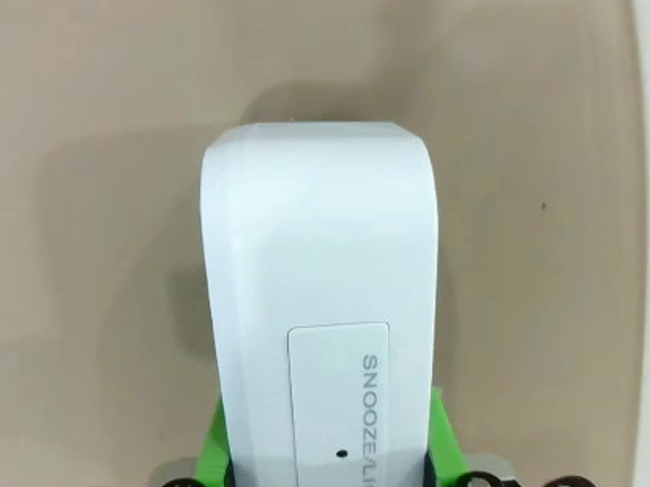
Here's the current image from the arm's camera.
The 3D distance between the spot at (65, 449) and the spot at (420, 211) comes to 19 centimeters.
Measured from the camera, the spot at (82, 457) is 22 centimeters away.
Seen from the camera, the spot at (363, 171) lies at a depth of 10 centimeters.
